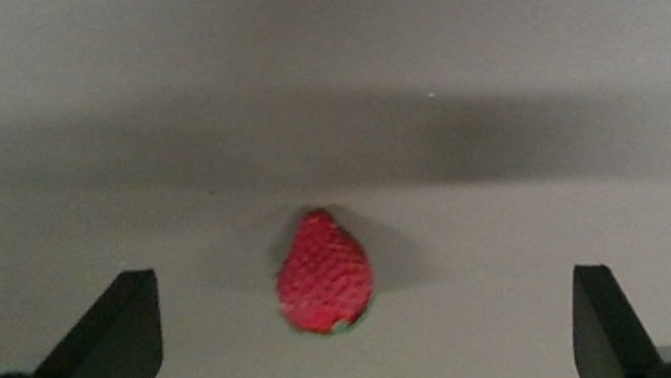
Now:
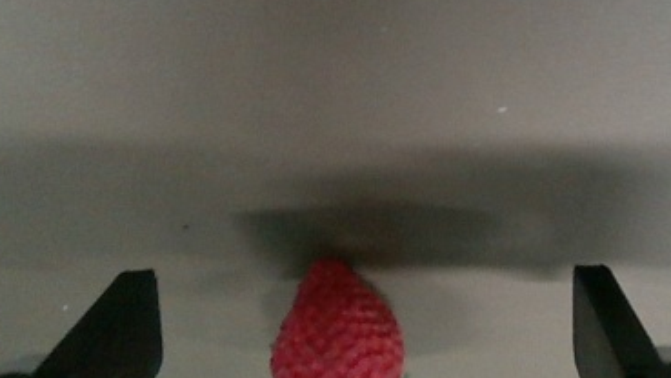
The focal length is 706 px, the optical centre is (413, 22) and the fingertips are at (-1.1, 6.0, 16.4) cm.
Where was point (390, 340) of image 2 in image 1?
[361, 265]
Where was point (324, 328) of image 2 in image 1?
[314, 255]
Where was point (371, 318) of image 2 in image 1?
[347, 250]
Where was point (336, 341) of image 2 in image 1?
[323, 264]
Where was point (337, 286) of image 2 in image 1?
[322, 229]
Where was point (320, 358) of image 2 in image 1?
[312, 276]
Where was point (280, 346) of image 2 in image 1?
[281, 269]
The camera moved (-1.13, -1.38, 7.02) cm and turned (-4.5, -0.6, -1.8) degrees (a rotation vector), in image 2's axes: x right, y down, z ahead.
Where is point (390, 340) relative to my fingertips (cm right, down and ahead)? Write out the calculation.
In image 1: (361, 265)
Lens distortion: small
With the camera's turn undone = (361, 265) rotated by (4.5, 0.6, 1.8) degrees = (363, 203)
Shift in y = 203 - 340 = -137 px
Pixels from centre = 203 - 22 = 181 px
Depth = (focal length * move down - pixels from centre * move ahead) / shift = (706 * (-1.38) - 181 * 7.02) / (-137) = (-974.28 - 1270.62) / (-137) = -2244.9 / (-137) = 16.4 cm
Right of the camera = (x - centre x) * depth / focal length = (390 - 413) * 16.4 / 706 = -0.5 cm
Down from the camera = (y - centre y) * depth / focal length = (340 - 22) * 16.4 / 706 = 7.4 cm
From the fingertips = (right, down, depth) - fingertips = (-0.5, 7.4, 16.4) - (-1.1, 6.0, 16.4) = (0.6, 1.4, 0.0) cm
If I closed now, would that point be between the fingertips? maybe
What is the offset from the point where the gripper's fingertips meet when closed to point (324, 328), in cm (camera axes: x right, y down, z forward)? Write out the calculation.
In image 1: (314, 255)
Lens distortion: small
With the camera's turn undone = (314, 255) rotated by (4.5, 0.6, 1.8) degrees = (317, 192)
Shift in y = 192 - 328 = -136 px
Pixels from centre = 192 - 22 = 170 px
Depth = (focal length * move down - pixels from centre * move ahead) / shift = (706 * (-1.38) - 170 * 7.02) / (-136) = (-974.28 - 1193.4) / (-136) = -2167.68 / (-136) = 15.9 cm
Right of the camera = (x - centre x) * depth / focal length = (324 - 413) * 15.9 / 706 = -2.0 cm
Down from the camera = (y - centre y) * depth / focal length = (328 - 22) * 15.9 / 706 = 6.9 cm
From the fingertips = (right, down, depth) - fingertips = (-2.0, 6.9, 15.9) - (-1.1, 6.0, 16.4) = (-0.9, 0.9, -0.5) cm
If I closed now, would that point be between the fingertips? yes
